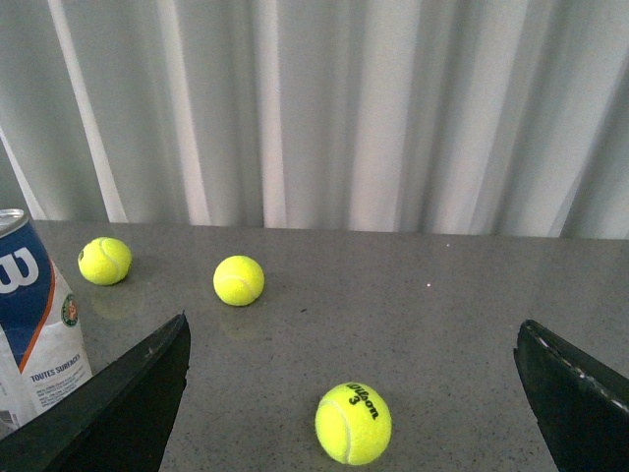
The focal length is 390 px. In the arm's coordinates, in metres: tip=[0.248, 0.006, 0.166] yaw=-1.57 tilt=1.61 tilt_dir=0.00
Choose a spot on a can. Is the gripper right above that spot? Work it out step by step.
Can: at (44, 364)
Spot straight below the gripper: below the picture
Gap right in the picture ≈ -0.210 m
Gap up in the picture ≈ 0.132 m
Picture right, in the arm's axes = (cos(yaw), sin(yaw)) = (cos(-1.57), sin(-1.57)) = (0.001, -1.000)
Picture up, in the arm's axes = (-sin(yaw), cos(yaw)) = (1.000, 0.001)
Move = gap right × picture right + gap up × picture up = -0.210 × (0.001, -1.000) + 0.132 × (1.000, 0.001) = (0.132, 0.210) m
Goal = tip + move = (0.248, 0.006) + (0.132, 0.210) = (0.380, 0.216) m
Length of the move = √(0.132² + 0.210²) = 0.248 m
Lined up (within 0.02 m)? 0.248 ≥ 0.02, so no
